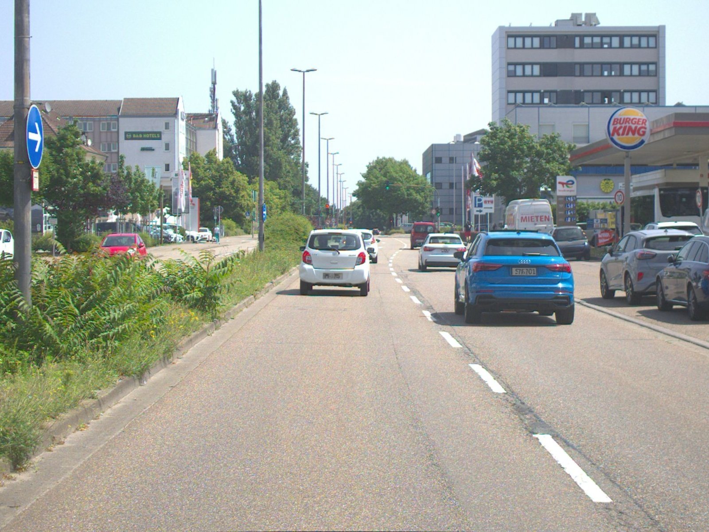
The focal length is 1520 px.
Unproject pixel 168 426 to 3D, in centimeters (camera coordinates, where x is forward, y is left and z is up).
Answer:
(1213, 149, -127)

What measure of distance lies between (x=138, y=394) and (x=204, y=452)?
3432 mm

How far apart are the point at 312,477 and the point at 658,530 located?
2.43 metres

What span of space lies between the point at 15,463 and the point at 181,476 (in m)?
1.31

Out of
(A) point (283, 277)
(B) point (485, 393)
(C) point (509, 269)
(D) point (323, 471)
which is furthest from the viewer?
(A) point (283, 277)

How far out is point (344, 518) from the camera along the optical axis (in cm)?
849

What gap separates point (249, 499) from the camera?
8.88 metres

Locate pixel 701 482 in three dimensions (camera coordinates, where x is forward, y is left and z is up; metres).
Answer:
(9.82, -2.23, -1.39)

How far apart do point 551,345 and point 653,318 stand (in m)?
7.08

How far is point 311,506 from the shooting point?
8.73 meters

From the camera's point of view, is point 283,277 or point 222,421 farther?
point 283,277

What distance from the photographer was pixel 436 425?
12516 millimetres

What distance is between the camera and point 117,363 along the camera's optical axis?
1406 centimetres

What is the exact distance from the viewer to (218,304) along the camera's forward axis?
76.0ft

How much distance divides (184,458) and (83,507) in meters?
1.86

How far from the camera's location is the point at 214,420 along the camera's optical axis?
12.5m

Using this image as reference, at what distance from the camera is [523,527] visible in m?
8.19

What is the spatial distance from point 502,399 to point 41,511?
22.3 ft

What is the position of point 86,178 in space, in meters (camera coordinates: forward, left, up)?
(78.64, 13.91, 4.49)

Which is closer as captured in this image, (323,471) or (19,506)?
(19,506)

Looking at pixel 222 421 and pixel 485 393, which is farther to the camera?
pixel 485 393

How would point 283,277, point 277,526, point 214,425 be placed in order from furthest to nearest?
point 283,277
point 214,425
point 277,526

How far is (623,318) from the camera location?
2876 cm
